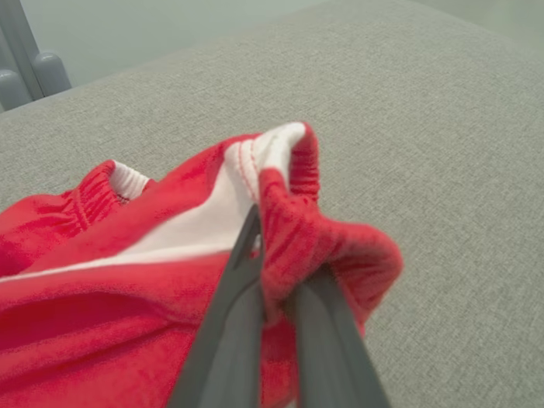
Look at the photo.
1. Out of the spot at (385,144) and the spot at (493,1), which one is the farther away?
That's the spot at (493,1).
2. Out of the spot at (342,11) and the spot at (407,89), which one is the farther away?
That's the spot at (342,11).
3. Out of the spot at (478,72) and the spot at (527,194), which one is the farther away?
That's the spot at (478,72).
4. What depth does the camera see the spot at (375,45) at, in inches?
The depth is 14.0 in.
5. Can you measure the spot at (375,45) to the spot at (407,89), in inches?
About 3.0 in, straight-line.
